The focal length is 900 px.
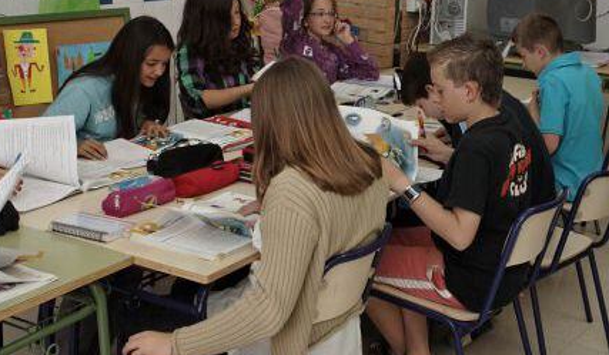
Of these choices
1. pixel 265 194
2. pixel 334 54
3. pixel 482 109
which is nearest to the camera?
pixel 265 194

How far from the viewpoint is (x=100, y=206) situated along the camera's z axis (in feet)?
7.88

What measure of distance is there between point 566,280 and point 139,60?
1971 mm

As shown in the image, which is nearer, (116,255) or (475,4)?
(116,255)

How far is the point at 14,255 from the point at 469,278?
1.19 m

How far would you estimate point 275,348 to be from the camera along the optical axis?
205 centimetres

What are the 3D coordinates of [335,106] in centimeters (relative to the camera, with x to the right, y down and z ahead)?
(7, -16, 204)

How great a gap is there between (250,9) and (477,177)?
2929mm

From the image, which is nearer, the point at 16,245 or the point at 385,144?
the point at 16,245

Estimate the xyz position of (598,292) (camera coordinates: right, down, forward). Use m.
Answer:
(1.05, 0.41, 3.19)

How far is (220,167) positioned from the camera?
2.62 metres

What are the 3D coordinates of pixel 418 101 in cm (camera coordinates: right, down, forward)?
(41, -27, 322)

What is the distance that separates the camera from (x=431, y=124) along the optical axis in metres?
3.43

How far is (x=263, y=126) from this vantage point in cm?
200

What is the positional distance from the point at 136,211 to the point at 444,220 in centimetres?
80

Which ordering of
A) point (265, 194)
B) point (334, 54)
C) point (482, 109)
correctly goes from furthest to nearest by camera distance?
1. point (334, 54)
2. point (482, 109)
3. point (265, 194)

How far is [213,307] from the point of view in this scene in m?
2.31

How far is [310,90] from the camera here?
6.49ft

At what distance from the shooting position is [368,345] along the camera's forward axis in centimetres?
308

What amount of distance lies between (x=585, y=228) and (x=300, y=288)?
274cm

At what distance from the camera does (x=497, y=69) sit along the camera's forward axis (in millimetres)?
2437

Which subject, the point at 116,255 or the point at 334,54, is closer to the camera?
the point at 116,255

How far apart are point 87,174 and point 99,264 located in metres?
0.69
